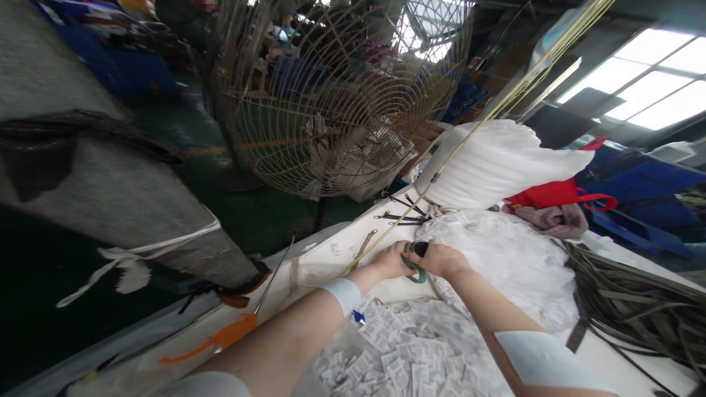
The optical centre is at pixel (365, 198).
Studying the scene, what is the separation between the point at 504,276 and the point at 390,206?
0.434 metres

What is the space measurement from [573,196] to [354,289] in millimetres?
864

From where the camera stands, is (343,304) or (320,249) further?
(320,249)

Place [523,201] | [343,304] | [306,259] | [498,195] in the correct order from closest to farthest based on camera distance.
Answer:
[343,304] → [306,259] → [498,195] → [523,201]

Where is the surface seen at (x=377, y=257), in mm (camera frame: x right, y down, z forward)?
(30, 201, 443)

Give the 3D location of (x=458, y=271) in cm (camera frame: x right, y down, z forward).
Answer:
(16.2, 16.8, 30.0)

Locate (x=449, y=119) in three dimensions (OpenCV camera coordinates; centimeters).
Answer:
(152.2, -189.6, 314.7)

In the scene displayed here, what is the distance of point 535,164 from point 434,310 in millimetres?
556

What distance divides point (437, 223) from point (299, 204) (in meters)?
1.044

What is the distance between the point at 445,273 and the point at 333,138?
54.9 centimetres

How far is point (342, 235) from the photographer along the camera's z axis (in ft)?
1.831

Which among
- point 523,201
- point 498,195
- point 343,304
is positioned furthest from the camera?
point 523,201

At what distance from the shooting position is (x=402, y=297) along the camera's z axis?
0.459m

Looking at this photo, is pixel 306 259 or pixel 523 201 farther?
pixel 523 201

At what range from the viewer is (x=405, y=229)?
650 mm

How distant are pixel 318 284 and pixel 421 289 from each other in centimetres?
29.5

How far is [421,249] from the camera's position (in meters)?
0.424

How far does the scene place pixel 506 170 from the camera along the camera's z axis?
0.498 metres

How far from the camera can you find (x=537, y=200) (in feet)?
2.275

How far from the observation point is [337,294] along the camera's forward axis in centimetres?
29.4

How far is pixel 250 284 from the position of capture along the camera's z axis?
1.256ft

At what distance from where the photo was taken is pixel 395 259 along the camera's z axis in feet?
1.398
